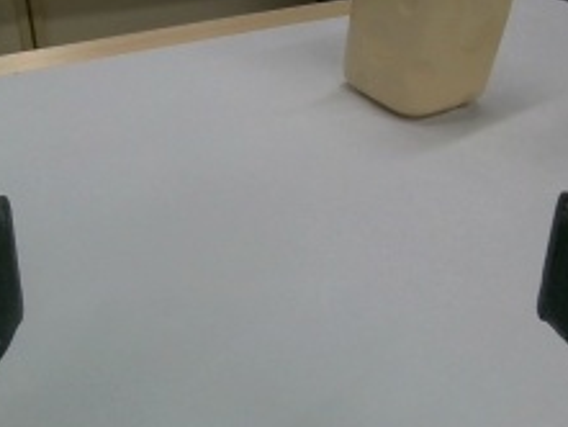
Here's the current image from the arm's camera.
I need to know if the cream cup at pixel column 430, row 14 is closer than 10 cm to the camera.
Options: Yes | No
No
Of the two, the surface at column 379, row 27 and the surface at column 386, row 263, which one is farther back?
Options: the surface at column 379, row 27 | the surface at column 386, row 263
the surface at column 379, row 27
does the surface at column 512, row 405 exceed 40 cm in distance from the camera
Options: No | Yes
No
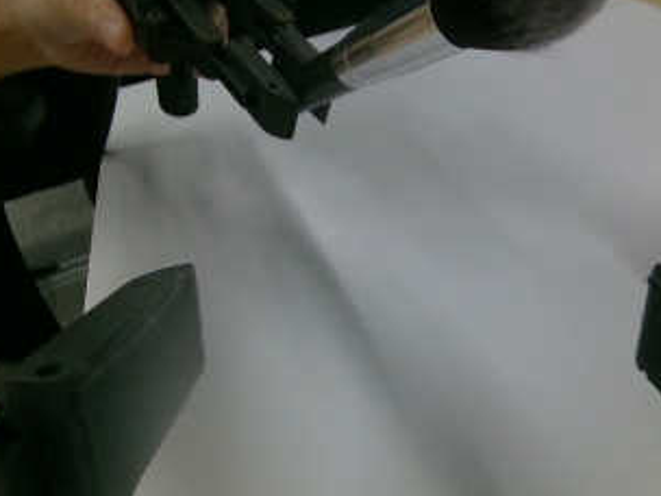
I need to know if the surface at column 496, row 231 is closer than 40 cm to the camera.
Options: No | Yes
Yes
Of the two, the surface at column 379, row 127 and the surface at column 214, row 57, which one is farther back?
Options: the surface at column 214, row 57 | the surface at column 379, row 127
the surface at column 379, row 127
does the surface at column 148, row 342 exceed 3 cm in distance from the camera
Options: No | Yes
Yes
